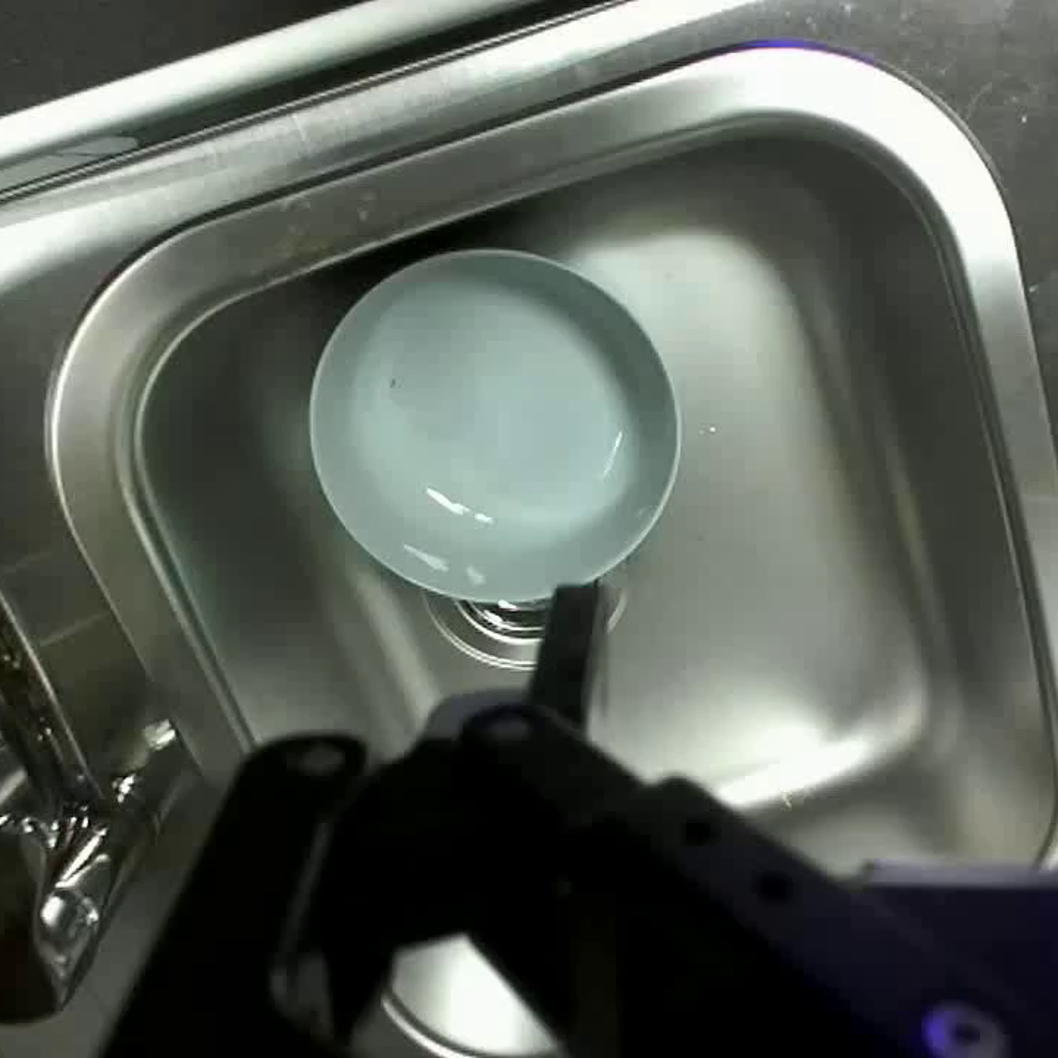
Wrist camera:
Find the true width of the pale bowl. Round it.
~7 in
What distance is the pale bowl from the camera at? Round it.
~23 in
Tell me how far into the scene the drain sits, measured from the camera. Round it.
~24 in
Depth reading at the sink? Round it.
~25 in
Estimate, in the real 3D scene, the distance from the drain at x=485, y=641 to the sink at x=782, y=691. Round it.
~7 in
